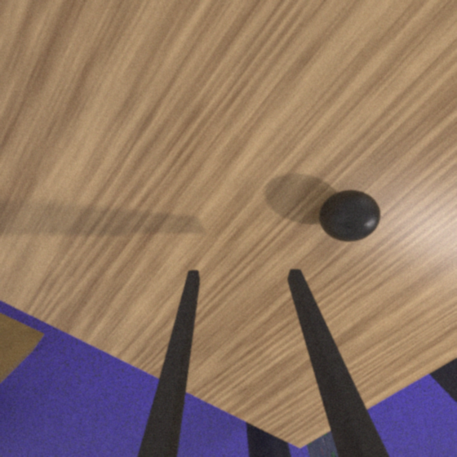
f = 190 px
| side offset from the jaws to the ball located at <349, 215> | 72 millimetres right |
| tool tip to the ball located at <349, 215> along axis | 23 millimetres |
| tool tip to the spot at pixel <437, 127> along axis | 76 millimetres |
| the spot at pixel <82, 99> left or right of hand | left |
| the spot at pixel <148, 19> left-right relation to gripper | left |
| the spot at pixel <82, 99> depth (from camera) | 132 millimetres |
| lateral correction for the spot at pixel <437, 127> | right |
